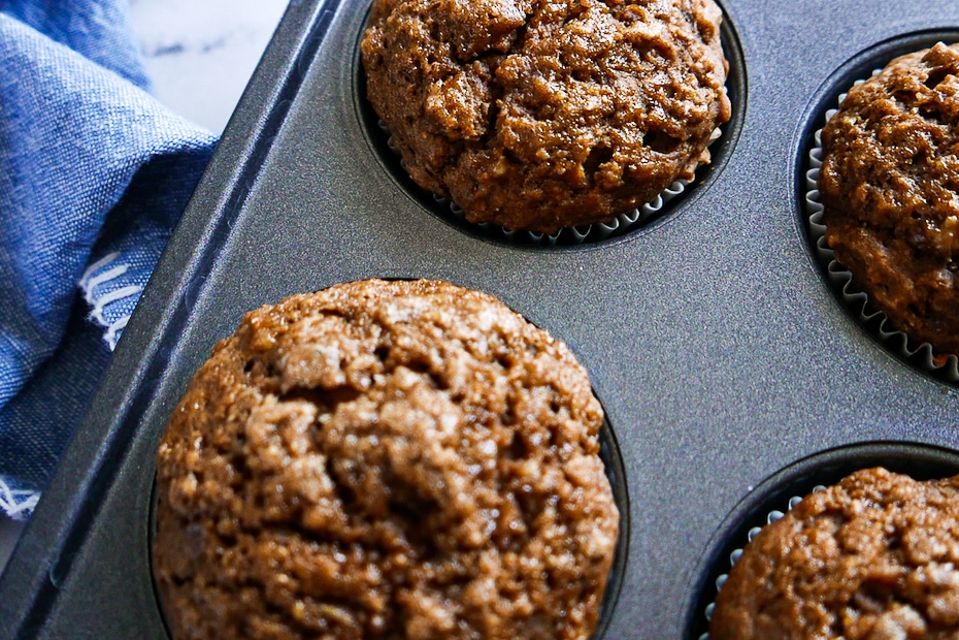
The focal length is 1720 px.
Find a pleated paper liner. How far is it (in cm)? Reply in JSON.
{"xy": [553, 238], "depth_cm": 31.2}
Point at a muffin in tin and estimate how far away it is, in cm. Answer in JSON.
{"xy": [546, 69], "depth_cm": 30.9}
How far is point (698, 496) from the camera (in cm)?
28.7
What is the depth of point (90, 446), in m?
0.285
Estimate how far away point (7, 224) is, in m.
0.335
